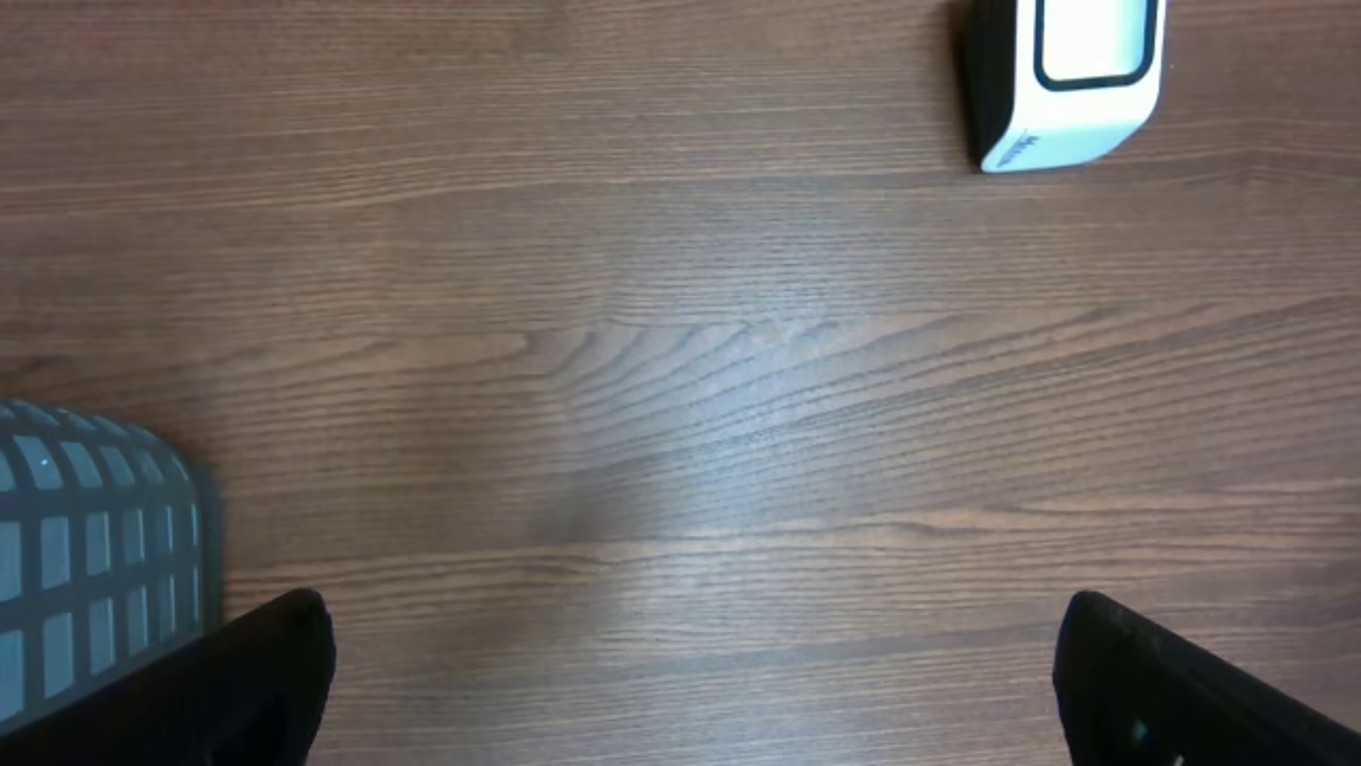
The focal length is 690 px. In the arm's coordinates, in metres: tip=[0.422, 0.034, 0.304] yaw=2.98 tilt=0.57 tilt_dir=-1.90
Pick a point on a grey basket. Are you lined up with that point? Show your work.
Grey basket: at (111, 541)
Going straight down, the gripper lands at: (622, 500)
Error right in the picture: about -0.213 m
Error up in the picture: about -0.013 m
Picture right, in the arm's axes = (cos(yaw), sin(yaw)) = (cos(2.98), sin(2.98)) = (-0.987, 0.161)
Picture up, in the arm's axes = (-sin(yaw), cos(yaw)) = (-0.161, -0.987)
Move = error right * picture right + error up * picture up = -0.213 * (-0.987, 0.161) + (-0.013) * (-0.161, -0.987) = (0.212, -0.021) m
Target = tip + move = (0.422, 0.034) + (0.212, -0.021) = (0.634, 0.013) m
Distance to move = sqrt(0.212^2 + (-0.021)^2) = 0.213 m
Lined up (within 0.02 m)? 0.213 >= 0.02, so no
